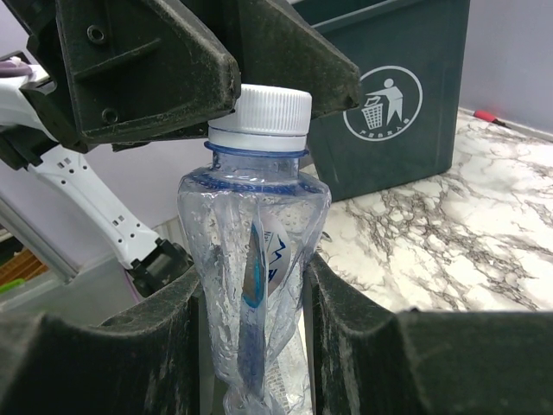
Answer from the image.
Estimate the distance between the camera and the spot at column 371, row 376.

5 centimeters.

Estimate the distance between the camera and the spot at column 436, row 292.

49 centimeters.

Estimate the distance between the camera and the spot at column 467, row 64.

78 centimeters.

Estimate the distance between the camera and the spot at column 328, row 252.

61 centimeters.

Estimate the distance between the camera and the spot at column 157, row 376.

6 centimeters.

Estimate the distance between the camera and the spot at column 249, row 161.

10 centimeters.

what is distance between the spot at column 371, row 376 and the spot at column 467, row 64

92 centimeters.

